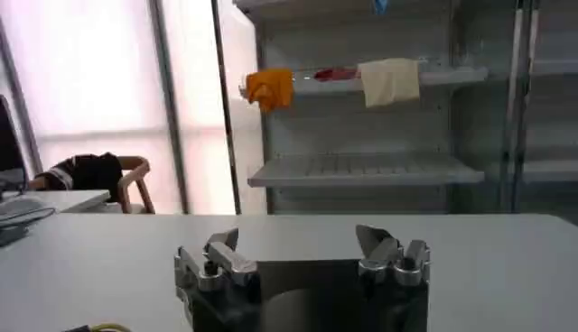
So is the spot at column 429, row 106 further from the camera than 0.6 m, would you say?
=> Yep
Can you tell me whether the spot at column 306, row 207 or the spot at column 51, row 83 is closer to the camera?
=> The spot at column 306, row 207
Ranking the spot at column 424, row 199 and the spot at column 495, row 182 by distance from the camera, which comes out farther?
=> The spot at column 424, row 199
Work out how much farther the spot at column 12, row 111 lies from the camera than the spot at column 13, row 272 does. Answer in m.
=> 1.63 m
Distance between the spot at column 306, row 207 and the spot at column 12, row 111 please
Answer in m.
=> 2.26 m
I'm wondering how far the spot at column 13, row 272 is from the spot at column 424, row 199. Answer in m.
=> 1.48 m
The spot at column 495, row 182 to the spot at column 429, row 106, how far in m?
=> 0.50 m
